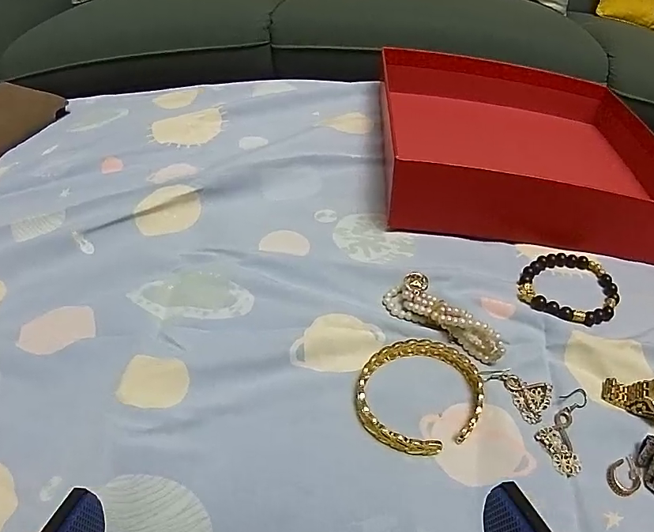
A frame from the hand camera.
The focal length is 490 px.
Point 567,333 appears at a camera distance of 23.4cm.
The depth of point 340,248 is 28.6cm.
Point 554,375 is at a depth of 21.8cm.
The camera depth at point 110,140 is 40.7cm.
Of point 432,317 and point 469,248, the camera is farther from point 469,248.
The depth of point 41,81 is 97.9cm.
The estimated distance from point 41,81 to point 567,333 is 119.9cm.
Between point 469,248 and point 432,317, the distance is 7.3cm.
